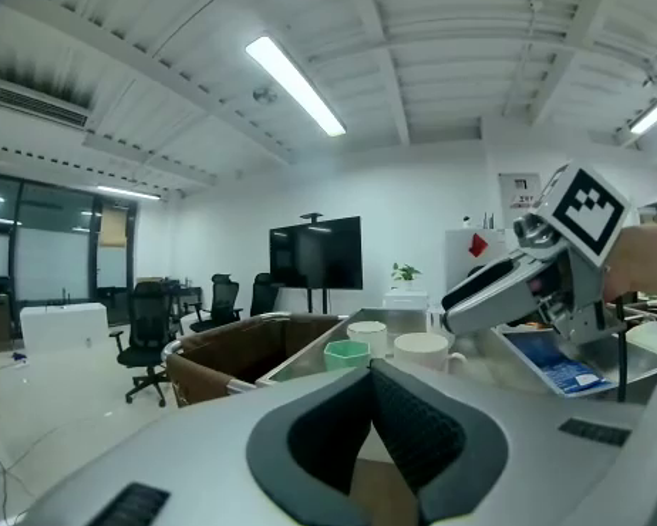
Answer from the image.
Q1. What's the depth of the surface at (218, 204) in this frame?
A1. 367 centimeters

Q2. The surface at (482, 179) or the surface at (376, 176), farther from camera?
A2. The surface at (376, 176)

Q3. The surface at (433, 127) and the surface at (403, 73): which of them is farther from the lens?
A3. The surface at (433, 127)

